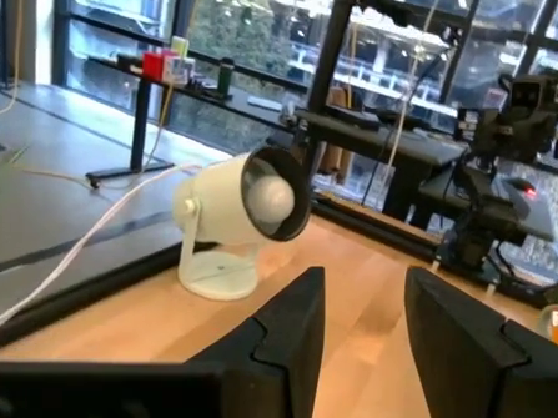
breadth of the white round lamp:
149mm
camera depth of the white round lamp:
426mm
